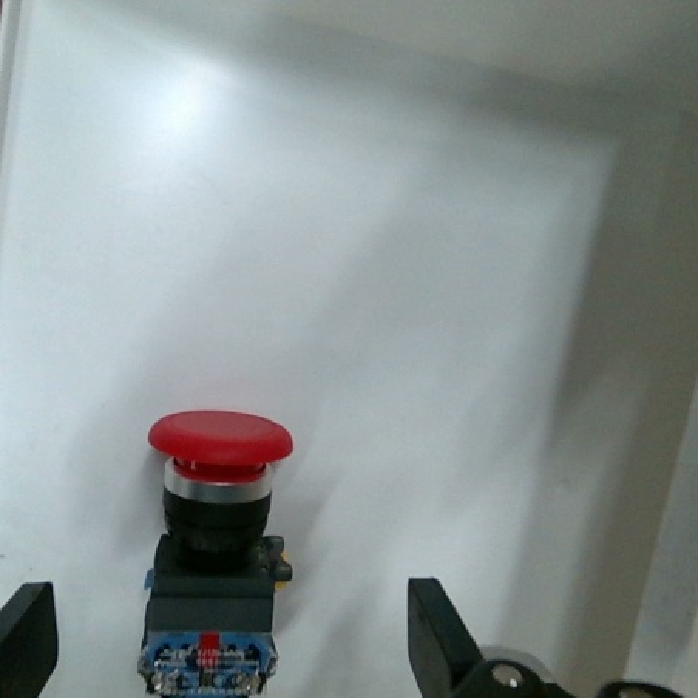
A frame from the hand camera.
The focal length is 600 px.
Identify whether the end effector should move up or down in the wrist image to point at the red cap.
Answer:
up
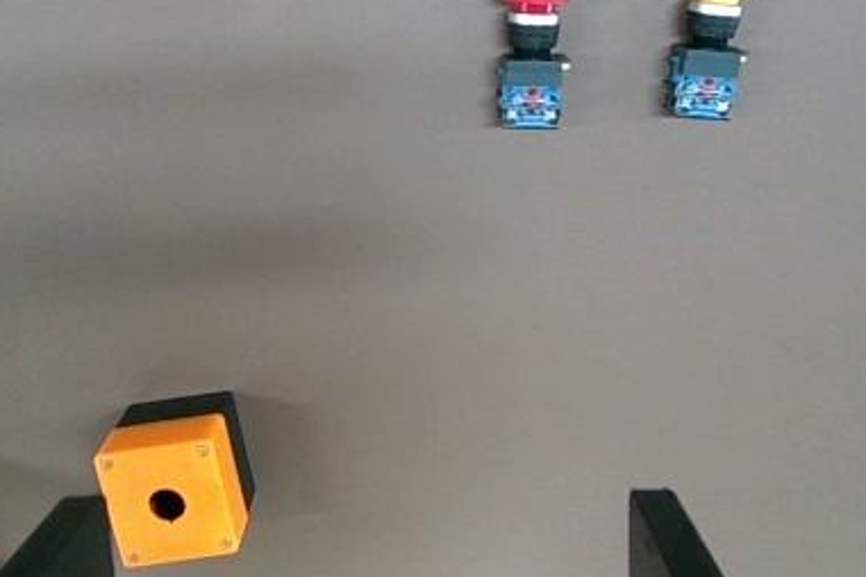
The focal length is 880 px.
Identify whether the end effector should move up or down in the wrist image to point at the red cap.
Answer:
up
